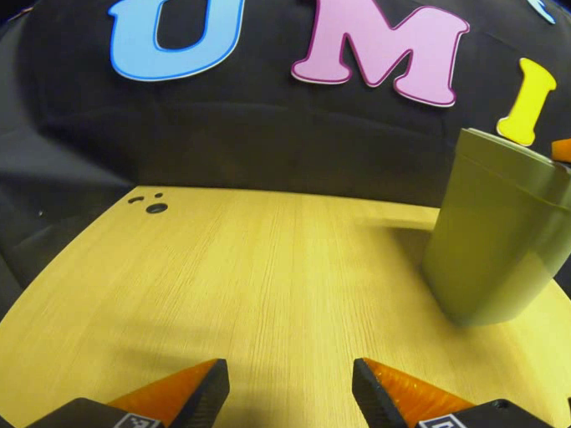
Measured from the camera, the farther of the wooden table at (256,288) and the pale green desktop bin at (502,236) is the wooden table.
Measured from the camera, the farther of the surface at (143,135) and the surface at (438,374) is the surface at (143,135).
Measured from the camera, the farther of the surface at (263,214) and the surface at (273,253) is the surface at (263,214).
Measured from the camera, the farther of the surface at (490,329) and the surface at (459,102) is the surface at (459,102).
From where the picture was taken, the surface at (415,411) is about 3 in away.
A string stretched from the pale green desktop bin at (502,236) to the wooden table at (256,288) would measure 14 in.
